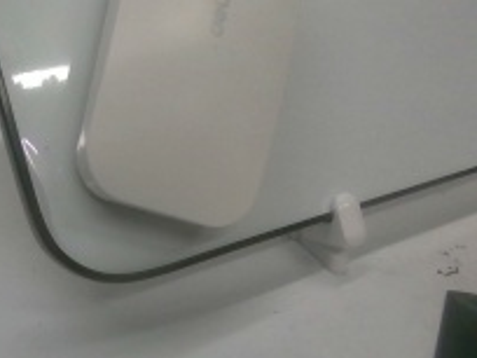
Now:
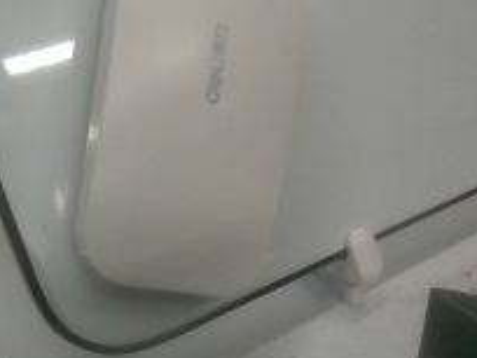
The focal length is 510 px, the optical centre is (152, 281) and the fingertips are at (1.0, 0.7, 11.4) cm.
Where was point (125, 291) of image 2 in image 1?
[122, 216]
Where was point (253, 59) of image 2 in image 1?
[256, 7]
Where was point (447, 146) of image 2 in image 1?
[429, 129]
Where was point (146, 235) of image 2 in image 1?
[146, 154]
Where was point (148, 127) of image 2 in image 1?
[155, 54]
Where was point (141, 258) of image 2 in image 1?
[140, 177]
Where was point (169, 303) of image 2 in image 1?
[163, 235]
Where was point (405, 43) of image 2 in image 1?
[395, 29]
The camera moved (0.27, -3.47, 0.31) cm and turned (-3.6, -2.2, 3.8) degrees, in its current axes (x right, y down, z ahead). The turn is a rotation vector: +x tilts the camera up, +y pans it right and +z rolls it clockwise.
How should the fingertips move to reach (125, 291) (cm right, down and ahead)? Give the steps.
In image 1: (122, 216)
Lens distortion: small
Without the rotation = (122, 216) rotated by (3.6, 2.2, -3.8) degrees = (136, 185)
Parallax in y = 185 − 291 = -106 px
Pixels from centre = 185 − 281 = -96 px
Depth = (focal length × move down − pixels from centre × move ahead) ÷ parallax = (510 × (-3.47) − (-96) × 0.31) ÷ (-106) = (-1769.7 − (-29.76)) ÷ (-106) = -1739.94 ÷ (-106) = 16.4 cm
Right of the camera = (x − centre x) × depth ÷ focal length = (125 − 152) × 16.4 ÷ 510 = -0.9 cm
Down from the camera = (y − centre y) × depth ÷ focal length = (291 − 281) × 16.4 ÷ 510 = 0.3 cm
Offset = (right, down, depth) − fingertips = (-0.9, 0.3, 16.4) − (1.0, 0.7, 11.4) = (-1.9, -0.4, 5.0) cm
Between the fingers? no
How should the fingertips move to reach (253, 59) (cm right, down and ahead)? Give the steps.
In image 1: (256, 7)
Lens distortion: small
Without the rotation = (256, 7) rotated by (3.6, 2.2, -3.8) degrees = (260, -46)
Parallax in y = -46 − 59 = -105 px
Pixels from centre = -46 − 281 = -327 px
Depth = (focal length × move down − pixels from centre × move ahead) ÷ parallax = (510 × (-3.47) − (-327) × 0.31) ÷ (-105) = (-1769.7 − (-101.37)) ÷ (-105) = -1668.33 ÷ (-105) = 15.9 cm
Right of the camera = (x − centre x) × depth ÷ focal length = (253 − 152) × 15.9 ÷ 510 = 3.1 cm
Down from the camera = (y − centre y) × depth ÷ focal length = (59 − 281) × 15.9 ÷ 510 = -6.9 cm
Offset = (right, down, depth) − fingertips = (3.1, -6.9, 15.9) − (1.0, 0.7, 11.4) = (2.1, -7.6, 4.5) cm
Between the fingers? no
